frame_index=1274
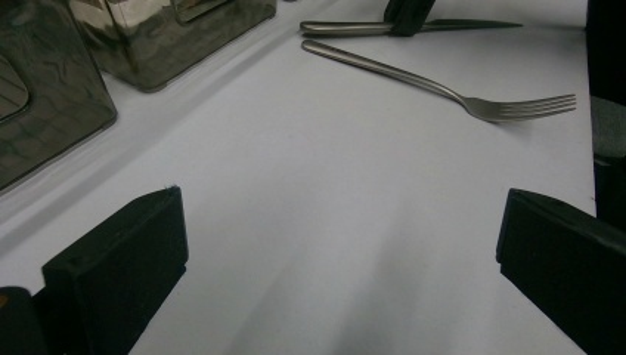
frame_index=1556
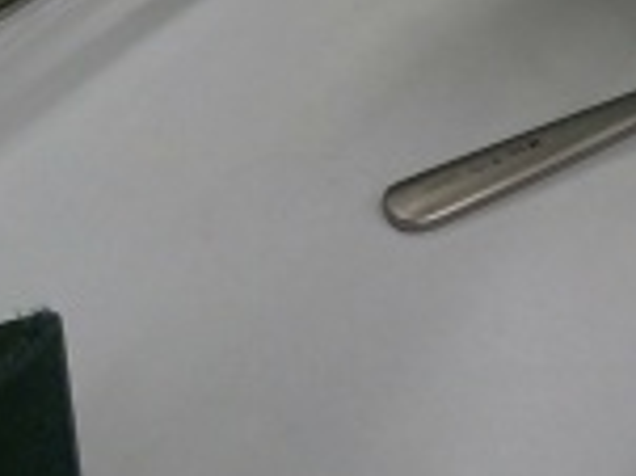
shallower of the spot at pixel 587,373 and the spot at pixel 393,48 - the spot at pixel 587,373
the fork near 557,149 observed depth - 201 mm
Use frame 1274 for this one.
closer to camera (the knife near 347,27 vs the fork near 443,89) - the fork
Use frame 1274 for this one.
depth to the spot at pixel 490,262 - 155 mm
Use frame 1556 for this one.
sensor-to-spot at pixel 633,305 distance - 174 mm
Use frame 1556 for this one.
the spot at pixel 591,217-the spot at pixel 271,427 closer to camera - the spot at pixel 271,427
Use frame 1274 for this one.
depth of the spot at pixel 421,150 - 198 mm
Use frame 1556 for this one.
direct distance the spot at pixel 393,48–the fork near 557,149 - 50 mm
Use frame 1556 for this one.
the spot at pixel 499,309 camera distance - 173 mm
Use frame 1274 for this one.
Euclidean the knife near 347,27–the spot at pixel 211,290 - 232 mm
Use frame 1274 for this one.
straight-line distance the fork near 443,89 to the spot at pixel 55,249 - 247 mm
